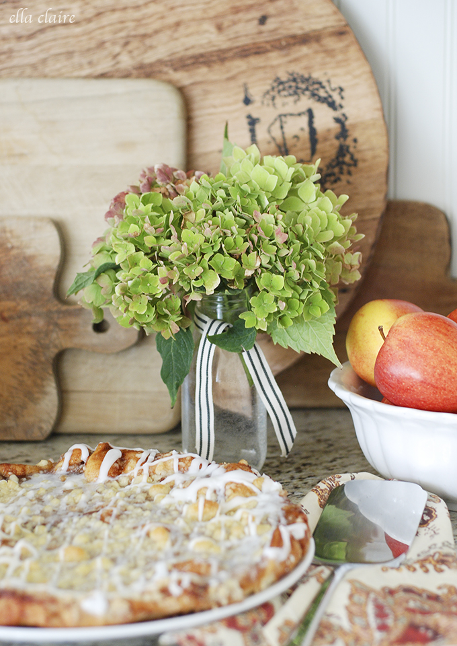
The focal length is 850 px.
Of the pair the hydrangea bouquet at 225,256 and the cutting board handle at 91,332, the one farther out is the cutting board handle.
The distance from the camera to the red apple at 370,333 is 72 cm.
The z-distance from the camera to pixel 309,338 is 68 cm.
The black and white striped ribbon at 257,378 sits 71 cm from the camera.
